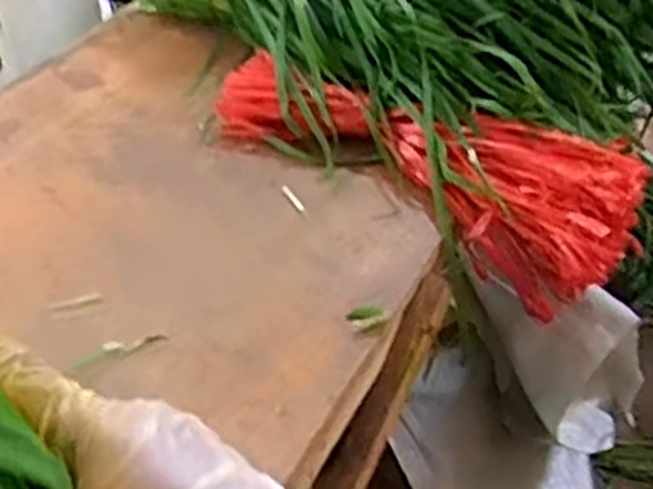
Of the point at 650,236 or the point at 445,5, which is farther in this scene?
the point at 650,236

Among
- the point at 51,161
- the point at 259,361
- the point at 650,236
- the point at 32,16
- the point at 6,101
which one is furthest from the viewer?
the point at 32,16

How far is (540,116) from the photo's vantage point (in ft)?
2.03

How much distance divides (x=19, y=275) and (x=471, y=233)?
31.3cm

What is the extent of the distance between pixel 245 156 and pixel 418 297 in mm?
197

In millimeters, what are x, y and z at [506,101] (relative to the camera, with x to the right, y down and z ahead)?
(131, -103, 628)

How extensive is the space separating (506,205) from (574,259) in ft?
0.20

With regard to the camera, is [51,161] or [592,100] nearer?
[592,100]

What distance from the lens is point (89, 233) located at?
0.64 meters

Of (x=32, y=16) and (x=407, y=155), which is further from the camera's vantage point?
(x=32, y=16)

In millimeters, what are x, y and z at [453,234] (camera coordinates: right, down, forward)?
(90, -7, 610)

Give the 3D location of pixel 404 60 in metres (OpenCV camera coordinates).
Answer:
(0.059, -0.137, 0.653)

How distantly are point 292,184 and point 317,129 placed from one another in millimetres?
49

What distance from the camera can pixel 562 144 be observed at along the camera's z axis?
60.6cm

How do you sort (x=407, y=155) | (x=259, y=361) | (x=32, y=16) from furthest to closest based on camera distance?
(x=32, y=16), (x=407, y=155), (x=259, y=361)

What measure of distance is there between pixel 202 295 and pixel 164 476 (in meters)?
0.33

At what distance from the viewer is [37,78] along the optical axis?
805mm

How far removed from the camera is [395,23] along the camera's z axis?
0.66 metres

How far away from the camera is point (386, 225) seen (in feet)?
2.00

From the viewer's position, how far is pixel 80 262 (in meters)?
0.61

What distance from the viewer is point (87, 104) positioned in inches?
29.56

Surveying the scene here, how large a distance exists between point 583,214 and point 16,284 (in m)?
0.38

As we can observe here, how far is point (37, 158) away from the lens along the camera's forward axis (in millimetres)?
707
